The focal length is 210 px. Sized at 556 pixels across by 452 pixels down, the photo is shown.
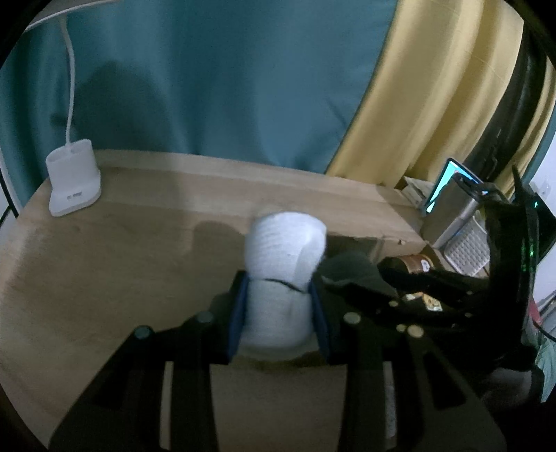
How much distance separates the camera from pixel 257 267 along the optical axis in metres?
0.114

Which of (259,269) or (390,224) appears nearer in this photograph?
(259,269)

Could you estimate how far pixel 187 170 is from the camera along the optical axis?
1.168ft

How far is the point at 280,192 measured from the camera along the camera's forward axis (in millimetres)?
382

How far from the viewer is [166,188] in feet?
1.008

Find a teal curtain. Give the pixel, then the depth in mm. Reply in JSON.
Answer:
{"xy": [226, 76], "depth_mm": 281}

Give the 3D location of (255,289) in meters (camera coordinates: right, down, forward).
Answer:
(-0.011, 0.032, 0.106)

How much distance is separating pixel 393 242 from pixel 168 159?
408 mm

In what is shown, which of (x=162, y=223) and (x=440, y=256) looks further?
(x=440, y=256)

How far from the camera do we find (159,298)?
0.189m

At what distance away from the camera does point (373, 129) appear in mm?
385

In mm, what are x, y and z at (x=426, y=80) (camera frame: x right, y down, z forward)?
(299, -289, 273)

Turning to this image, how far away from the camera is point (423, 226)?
0.399 metres

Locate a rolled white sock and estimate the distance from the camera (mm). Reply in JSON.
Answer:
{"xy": [283, 250], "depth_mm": 115}

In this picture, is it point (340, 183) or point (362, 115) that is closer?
point (362, 115)

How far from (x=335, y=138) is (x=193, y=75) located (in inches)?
11.86

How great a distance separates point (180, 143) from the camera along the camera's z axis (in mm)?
370

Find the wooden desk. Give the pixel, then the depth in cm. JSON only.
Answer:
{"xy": [121, 264], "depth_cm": 19.9}

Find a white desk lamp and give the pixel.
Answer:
(72, 177)

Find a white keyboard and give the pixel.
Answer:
[468,249]

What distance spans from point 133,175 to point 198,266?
8.79 inches

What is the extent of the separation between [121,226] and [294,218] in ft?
0.802
